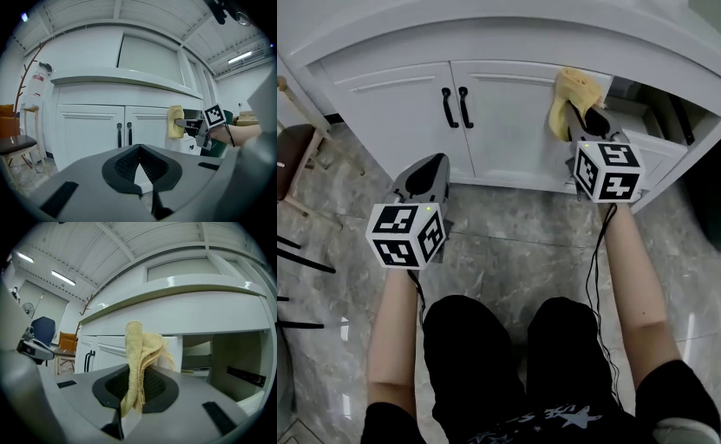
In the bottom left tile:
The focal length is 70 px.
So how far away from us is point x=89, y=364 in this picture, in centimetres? 23.4 cm.
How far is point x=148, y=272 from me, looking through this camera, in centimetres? 124.2 cm.
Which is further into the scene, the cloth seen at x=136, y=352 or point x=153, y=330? Point x=153, y=330.
